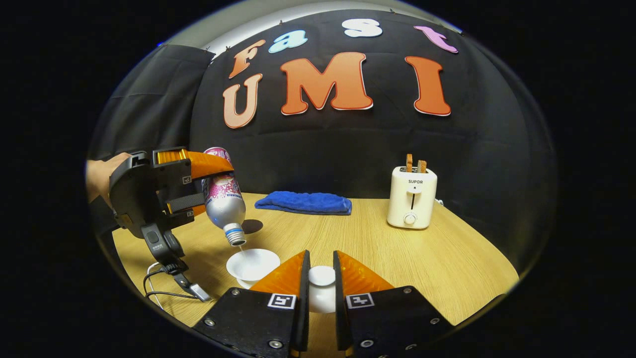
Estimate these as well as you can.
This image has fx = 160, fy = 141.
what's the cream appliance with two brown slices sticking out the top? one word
Toaster
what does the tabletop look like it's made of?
It looks like light-coloured wood.
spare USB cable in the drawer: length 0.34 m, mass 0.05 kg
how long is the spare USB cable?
The spare USB cable is 0.34 m long.
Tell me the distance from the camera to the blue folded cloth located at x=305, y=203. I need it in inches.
22.0 inches
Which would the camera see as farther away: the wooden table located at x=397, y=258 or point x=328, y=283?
The wooden table located at x=397, y=258
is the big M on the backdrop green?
No, the big M is orange.
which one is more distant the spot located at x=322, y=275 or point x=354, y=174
Point x=354, y=174
